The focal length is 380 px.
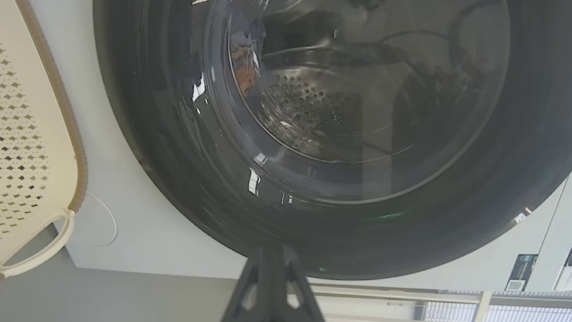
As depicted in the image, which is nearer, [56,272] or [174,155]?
[174,155]

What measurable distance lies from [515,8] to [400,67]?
10.7 cm

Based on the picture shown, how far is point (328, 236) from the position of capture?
433 mm

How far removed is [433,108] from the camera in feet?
1.278

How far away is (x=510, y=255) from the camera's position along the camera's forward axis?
45.0cm

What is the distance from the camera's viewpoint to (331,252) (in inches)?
17.11

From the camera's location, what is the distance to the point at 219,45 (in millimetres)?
402

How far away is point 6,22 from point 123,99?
0.142m

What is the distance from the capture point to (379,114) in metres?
0.409

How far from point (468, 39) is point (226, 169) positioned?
27.2 centimetres

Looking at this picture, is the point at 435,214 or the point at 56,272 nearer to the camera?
the point at 435,214

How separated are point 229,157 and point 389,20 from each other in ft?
0.702

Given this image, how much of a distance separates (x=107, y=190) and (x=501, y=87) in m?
0.468

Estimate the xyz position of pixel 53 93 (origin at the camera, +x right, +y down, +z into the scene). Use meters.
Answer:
(-0.258, -0.075, 0.420)

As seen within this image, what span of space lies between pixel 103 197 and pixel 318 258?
295 millimetres

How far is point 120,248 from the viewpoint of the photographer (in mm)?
542

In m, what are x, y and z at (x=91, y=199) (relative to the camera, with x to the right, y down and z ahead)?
(-0.262, 0.052, 0.502)

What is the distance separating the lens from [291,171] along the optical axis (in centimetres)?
44.8

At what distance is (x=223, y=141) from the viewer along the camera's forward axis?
418 millimetres

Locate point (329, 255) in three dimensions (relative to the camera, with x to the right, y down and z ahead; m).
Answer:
(0.052, 0.111, 0.435)
